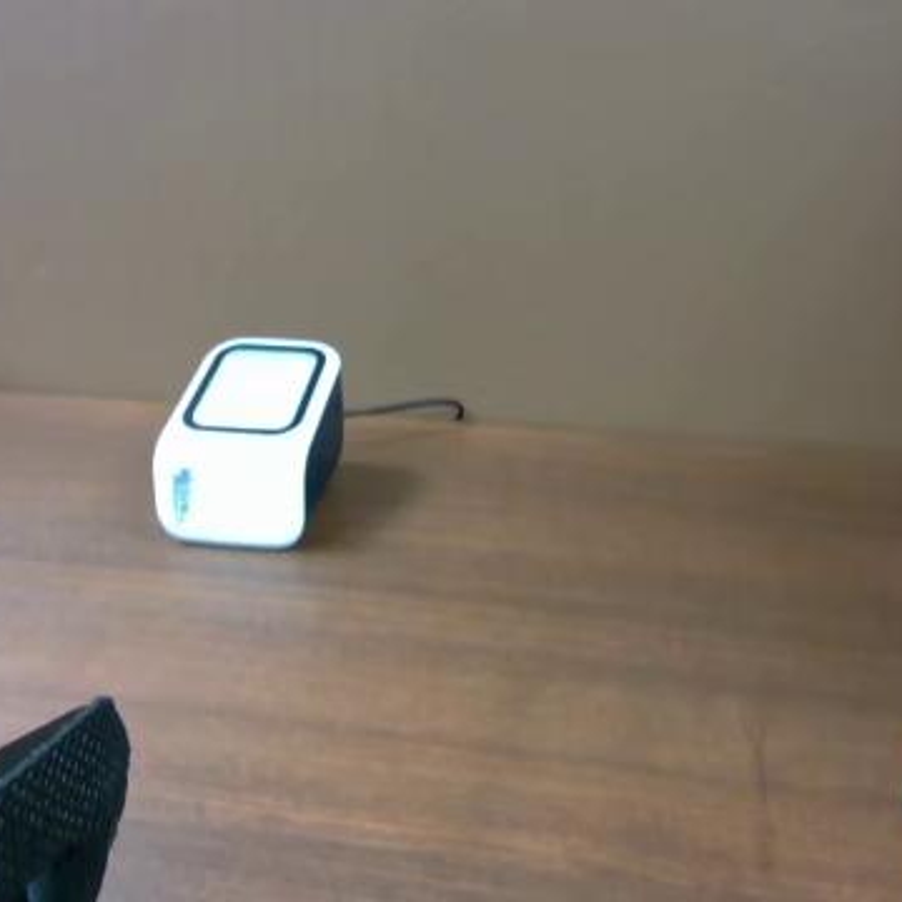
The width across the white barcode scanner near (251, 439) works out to 104 mm.
